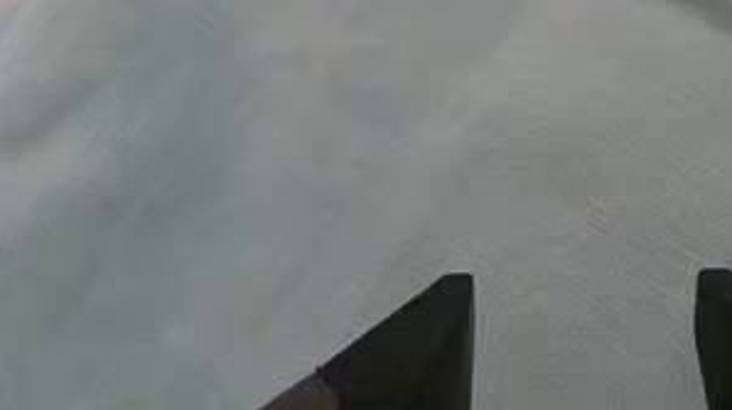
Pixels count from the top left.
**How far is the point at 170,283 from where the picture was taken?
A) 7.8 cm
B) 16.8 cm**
B

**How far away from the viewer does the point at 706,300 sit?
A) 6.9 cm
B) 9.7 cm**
B

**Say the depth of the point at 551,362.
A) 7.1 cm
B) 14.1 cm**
B

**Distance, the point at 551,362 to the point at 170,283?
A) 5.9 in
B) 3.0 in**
B

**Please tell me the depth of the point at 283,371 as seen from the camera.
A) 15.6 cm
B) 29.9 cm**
A

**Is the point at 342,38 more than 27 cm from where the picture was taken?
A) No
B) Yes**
A

